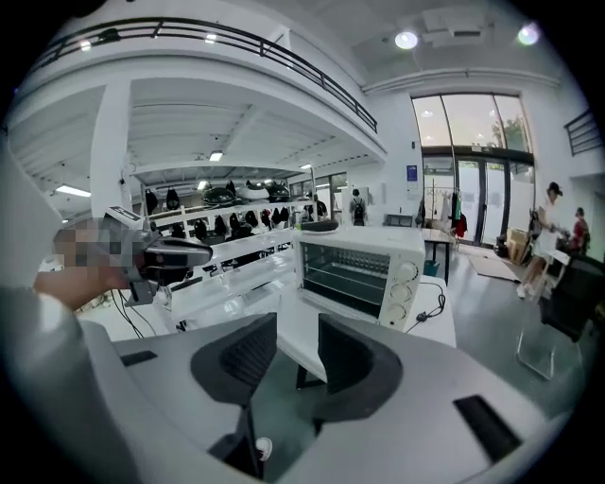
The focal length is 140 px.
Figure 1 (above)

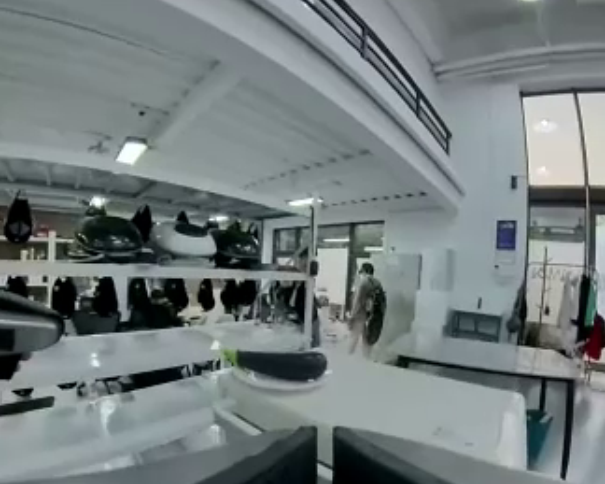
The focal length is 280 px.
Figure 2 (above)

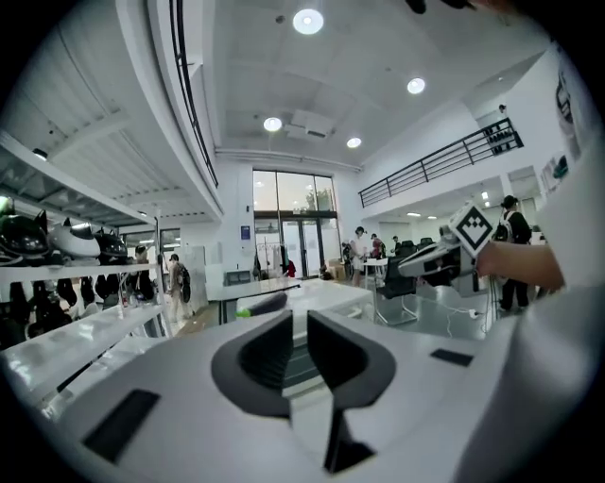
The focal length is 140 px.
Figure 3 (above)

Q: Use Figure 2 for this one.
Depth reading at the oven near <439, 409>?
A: 0.30 m.
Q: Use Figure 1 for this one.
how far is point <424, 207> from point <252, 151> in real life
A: 4.58 m.
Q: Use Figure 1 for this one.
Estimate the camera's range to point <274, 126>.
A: 2.05 m.
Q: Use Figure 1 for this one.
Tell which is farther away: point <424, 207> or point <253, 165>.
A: Point <424, 207>.
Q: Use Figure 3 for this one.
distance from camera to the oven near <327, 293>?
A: 0.48 m.
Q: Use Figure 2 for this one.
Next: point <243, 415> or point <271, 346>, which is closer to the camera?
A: Point <243, 415>.
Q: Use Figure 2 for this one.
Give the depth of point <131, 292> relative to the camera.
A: 1.61 m.
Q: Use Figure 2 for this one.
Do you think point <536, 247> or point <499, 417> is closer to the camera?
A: Point <499, 417>.
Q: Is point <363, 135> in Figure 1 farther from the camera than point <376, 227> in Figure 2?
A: No.
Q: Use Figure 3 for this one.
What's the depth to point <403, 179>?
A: 4.17 m.
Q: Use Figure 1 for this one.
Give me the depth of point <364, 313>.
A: 0.41 m.
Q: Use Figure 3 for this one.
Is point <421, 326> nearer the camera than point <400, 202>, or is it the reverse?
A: Point <421, 326>.
